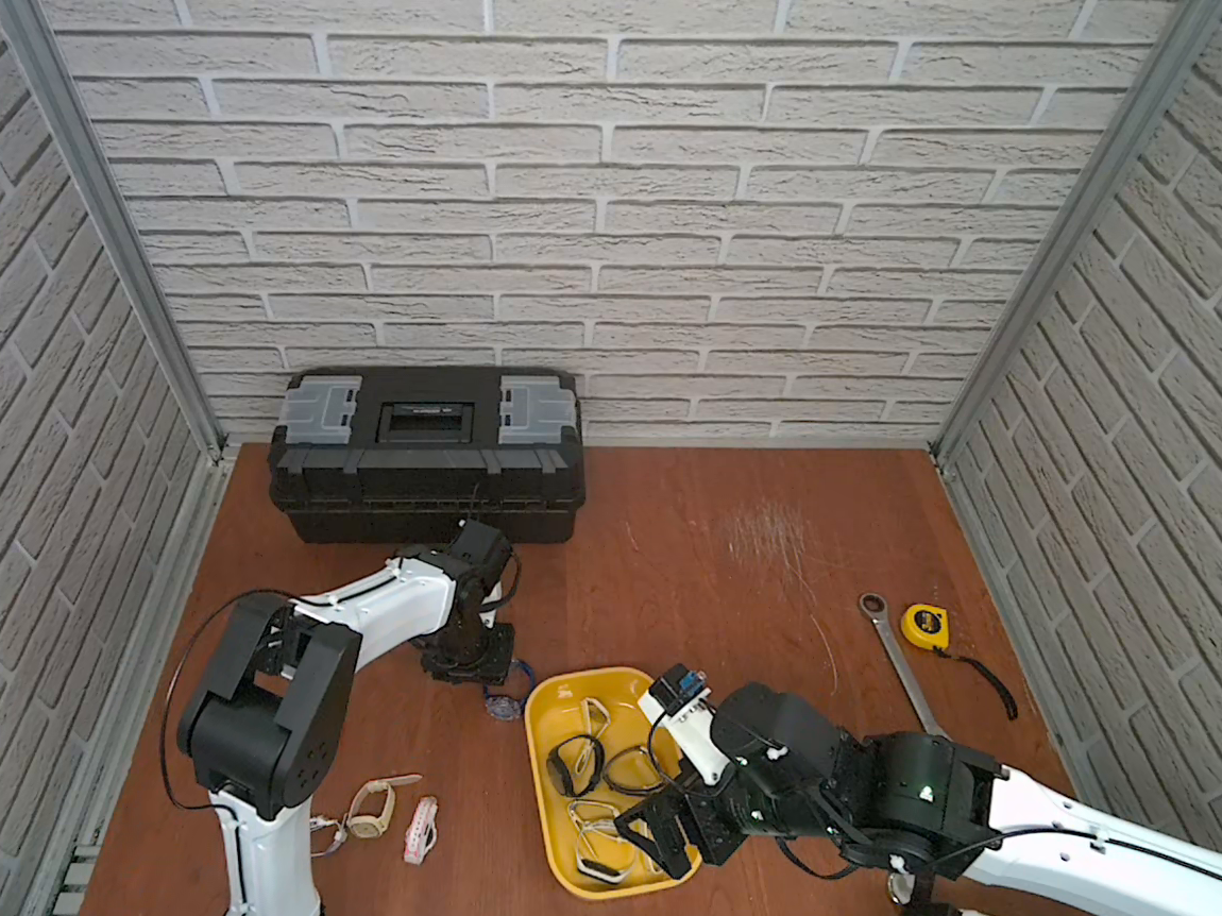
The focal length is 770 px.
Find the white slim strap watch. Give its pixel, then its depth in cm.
(597, 718), 91.1 cm
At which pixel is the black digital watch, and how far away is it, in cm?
(574, 763), 88.6 cm
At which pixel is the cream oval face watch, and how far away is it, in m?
(588, 867), 0.814 m
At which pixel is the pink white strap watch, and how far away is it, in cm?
(420, 837), 81.6 cm
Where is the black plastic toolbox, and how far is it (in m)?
(357, 455), 0.977 m
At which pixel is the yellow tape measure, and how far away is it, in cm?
(927, 627), 99.6 cm
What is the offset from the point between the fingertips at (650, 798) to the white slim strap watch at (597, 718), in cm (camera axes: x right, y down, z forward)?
-3.4, -2.0, 20.5
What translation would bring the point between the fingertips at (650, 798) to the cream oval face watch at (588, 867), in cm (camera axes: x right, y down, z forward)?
-5.1, 11.3, 10.9
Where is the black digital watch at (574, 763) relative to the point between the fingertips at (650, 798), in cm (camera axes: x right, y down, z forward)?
-6.3, 2.5, 18.1
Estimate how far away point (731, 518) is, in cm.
114.2
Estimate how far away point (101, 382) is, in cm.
96.2
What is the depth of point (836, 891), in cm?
82.0
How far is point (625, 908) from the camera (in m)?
0.808
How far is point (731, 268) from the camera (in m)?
1.037
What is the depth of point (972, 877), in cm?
48.9
